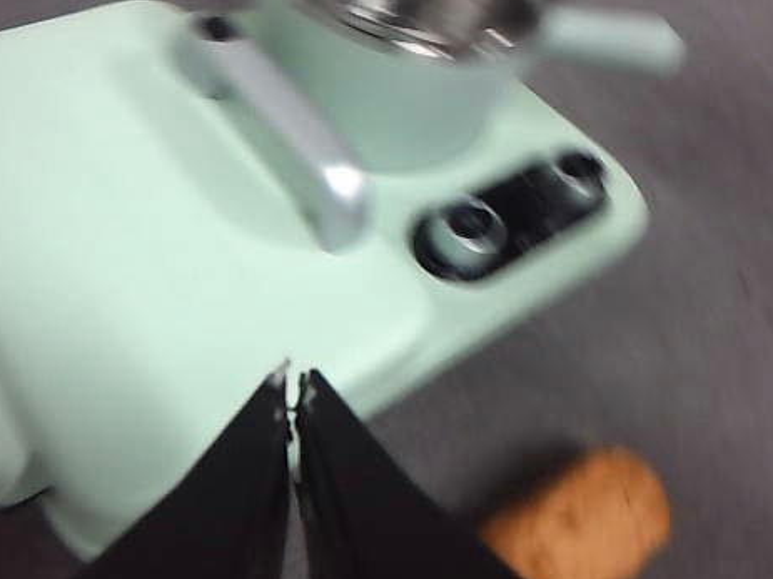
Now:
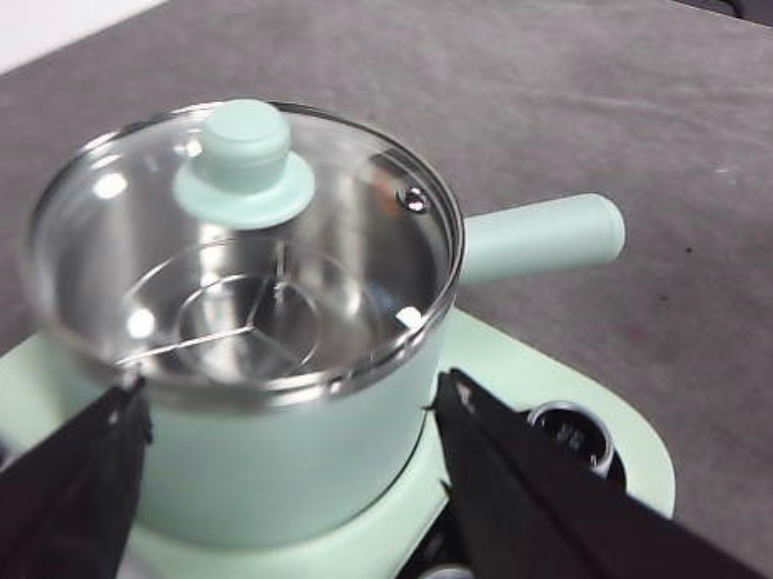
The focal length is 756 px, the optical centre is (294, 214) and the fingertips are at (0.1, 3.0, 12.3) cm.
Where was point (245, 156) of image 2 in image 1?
out of view
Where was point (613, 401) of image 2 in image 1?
[616, 166]
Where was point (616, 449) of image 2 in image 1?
[608, 192]
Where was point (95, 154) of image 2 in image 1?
out of view
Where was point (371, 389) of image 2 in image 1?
[462, 70]
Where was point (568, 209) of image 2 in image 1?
[639, 22]
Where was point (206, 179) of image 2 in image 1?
out of view
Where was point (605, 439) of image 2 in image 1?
[601, 183]
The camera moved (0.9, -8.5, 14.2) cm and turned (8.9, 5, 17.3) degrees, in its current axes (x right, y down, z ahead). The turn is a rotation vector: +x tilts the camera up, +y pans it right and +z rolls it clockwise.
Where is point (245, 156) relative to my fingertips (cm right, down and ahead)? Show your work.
Same point in image 1: out of view, so can't triangulate
Estimated depth ≈ 24.9 cm
Right of the camera = (x - centre x) · depth / focal length = (245 - 294) · 24.9 / 756 = -1.6 cm
Down from the camera = (y - centre y) · depth / focal length = (156 - 214) · 24.9 / 756 = -1.9 cm
From the fingertips = (right, down, depth) - fingertips = (-1.6, -1.9, 24.9) - (0.1, 3.0, 12.3) = (-1.7, -4.9, 12.6) cm
Would the fingertips close on that exact spot? no
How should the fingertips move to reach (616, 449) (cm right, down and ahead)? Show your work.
Same point in image 1: (608, 192)
Lens distortion: small
With the camera's turn undone = (608, 192) rotated by (-8.9, -5, -17.3) degrees = (531, 227)
Shift in y = 227 - 449 = -222 px
Pixels from centre = 227 - 214 = 13 px
Depth = (focal length · move down - pixels from centre · move ahead) / shift = (756 · (-8.5) - 13 · 14.2) / (-222) = (-6426 - 184.6) / (-222) = -6610.6 / (-222) = 29.8 cm
Right of the camera = (x - centre x) · depth / focal length = (616 - 294) · 29.8 / 756 = 12.7 cm
Down from the camera = (y - centre y) · depth / focal length = (449 - 214) · 29.8 / 756 = 9.3 cm
From the fingertips = (right, down, depth) - fingertips = (12.7, 9.3, 29.8) - (0.1, 3.0, 12.3) = (12.6, 6.3, 17.5) cm
Would the fingertips close on that exact spot? no
